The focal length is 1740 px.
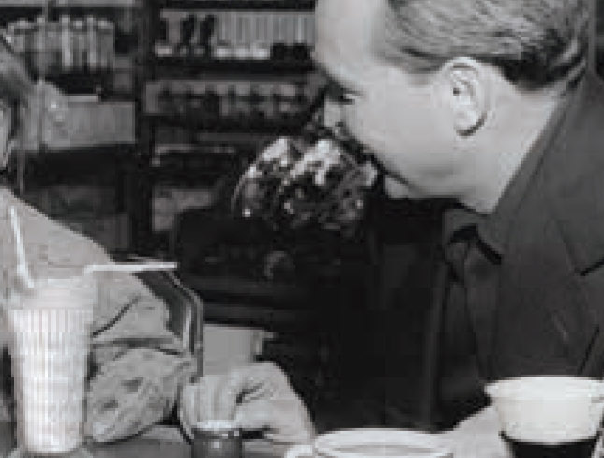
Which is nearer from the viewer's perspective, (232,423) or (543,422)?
(543,422)

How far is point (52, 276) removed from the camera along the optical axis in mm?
2014

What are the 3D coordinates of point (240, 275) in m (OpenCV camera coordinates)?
(-0.18, 0.14, 5.07)

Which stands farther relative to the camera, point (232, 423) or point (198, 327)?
point (198, 327)

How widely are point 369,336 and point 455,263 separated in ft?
1.52

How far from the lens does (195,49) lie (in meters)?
7.72

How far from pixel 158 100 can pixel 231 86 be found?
1.14 ft

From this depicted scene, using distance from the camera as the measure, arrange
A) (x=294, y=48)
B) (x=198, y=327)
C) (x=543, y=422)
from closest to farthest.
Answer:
1. (x=543, y=422)
2. (x=198, y=327)
3. (x=294, y=48)

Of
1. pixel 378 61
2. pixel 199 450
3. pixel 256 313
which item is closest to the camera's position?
pixel 199 450

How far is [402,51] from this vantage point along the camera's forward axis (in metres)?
2.27

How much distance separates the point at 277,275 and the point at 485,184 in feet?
8.55

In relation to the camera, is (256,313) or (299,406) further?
(256,313)

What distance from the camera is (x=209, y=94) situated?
7.72m

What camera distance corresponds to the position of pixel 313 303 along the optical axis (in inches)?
196

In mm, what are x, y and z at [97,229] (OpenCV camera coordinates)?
(-925, 4, 7832)

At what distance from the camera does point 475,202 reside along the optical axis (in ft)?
8.23

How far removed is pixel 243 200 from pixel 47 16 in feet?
9.73

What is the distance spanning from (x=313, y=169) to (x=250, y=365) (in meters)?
2.61

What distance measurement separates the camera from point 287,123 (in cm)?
749

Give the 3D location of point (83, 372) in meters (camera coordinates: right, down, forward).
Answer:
(-0.25, 0.16, 1.97)

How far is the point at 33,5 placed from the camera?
298 inches

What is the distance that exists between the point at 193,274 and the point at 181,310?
2.40 m

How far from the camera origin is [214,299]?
16.8ft
